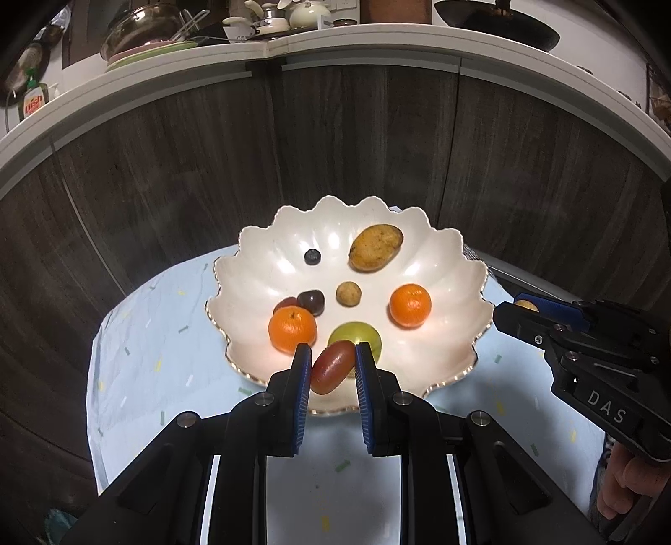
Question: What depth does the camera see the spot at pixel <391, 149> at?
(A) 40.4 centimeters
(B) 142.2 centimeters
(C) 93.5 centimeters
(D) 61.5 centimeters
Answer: A

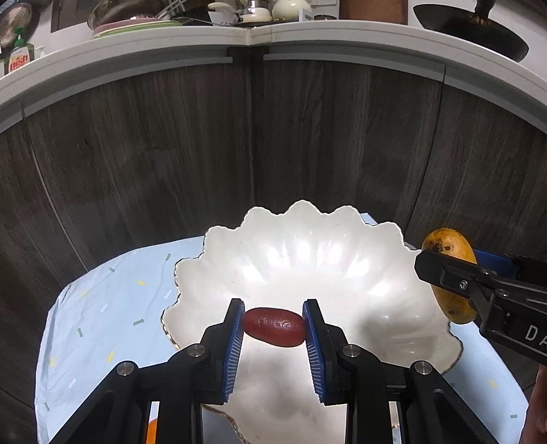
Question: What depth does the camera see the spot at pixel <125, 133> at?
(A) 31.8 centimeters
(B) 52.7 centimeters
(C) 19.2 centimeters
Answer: A

